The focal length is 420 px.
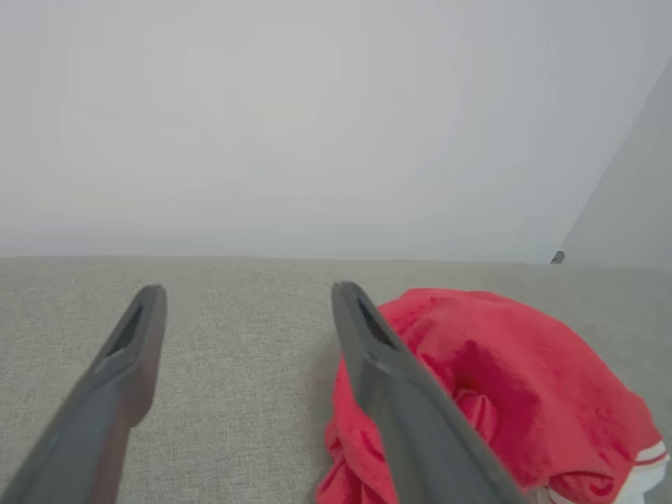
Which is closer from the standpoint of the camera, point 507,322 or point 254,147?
point 507,322

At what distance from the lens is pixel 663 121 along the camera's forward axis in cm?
80.5

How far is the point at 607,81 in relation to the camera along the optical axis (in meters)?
0.675

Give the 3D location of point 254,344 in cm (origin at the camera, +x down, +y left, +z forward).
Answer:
(7.7, 6.8, 34.3)

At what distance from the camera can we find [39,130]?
42.7 cm

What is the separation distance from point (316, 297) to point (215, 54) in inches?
11.84

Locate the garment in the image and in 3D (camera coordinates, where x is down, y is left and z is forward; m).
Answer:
(507,379), at (0.069, -0.091, 0.248)

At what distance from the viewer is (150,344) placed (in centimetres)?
8.2

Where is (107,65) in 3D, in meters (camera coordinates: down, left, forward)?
(-0.210, 0.254, 0.418)

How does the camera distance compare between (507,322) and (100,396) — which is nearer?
(100,396)

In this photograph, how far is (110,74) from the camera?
0.424 m

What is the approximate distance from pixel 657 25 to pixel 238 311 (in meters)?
0.717

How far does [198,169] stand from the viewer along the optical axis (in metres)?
0.524

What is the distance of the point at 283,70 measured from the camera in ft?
1.621

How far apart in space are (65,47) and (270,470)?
1.498 ft

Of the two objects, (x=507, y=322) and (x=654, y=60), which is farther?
(x=654, y=60)

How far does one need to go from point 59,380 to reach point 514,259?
2.515ft

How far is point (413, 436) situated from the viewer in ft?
0.225
